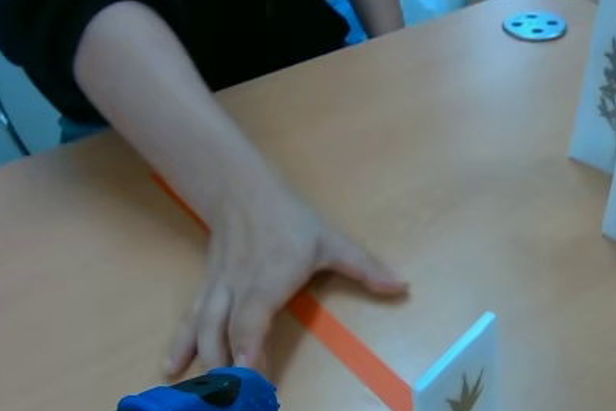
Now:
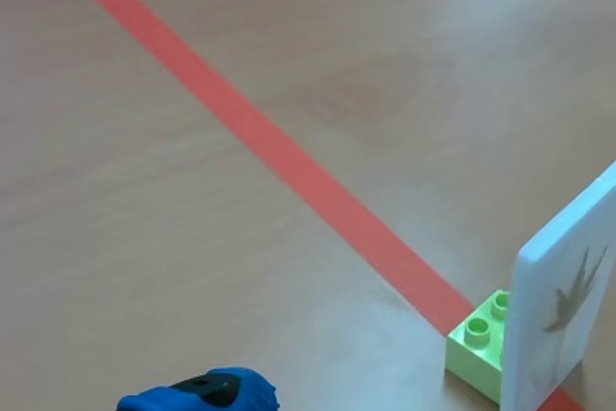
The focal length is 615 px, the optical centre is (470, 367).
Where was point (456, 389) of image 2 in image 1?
out of view
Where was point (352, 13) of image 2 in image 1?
[343, 180]
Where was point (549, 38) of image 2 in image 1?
[490, 184]
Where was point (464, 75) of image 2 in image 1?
[424, 223]
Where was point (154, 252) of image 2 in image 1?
hidden
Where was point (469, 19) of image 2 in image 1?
[429, 175]
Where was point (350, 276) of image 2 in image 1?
[341, 384]
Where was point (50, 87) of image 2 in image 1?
[138, 264]
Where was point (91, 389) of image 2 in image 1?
out of view
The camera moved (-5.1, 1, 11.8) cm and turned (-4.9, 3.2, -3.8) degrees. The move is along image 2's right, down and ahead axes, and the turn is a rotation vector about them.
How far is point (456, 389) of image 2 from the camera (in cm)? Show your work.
Match in image 1: out of view, so can't triangulate
Estimated depth ≈ 22.9 cm
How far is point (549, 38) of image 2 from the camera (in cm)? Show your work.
Match in image 1: (490, 184)
Lens distortion: small
With the camera's turn undone = (490, 184) rotated by (4.9, -3.2, 3.8) degrees = (470, 126)
Shift in y = 126 − 38 = 88 px
Pixels from centre = 126 − 367 = -241 px
Depth = (focal length × move down − pixels from centre × move ahead) / shift = (615 × 1 − (-241) × 11.8) / 88 = (615 − (-2843.8)) / 88 = 3458.8 / 88 = 39.3 cm
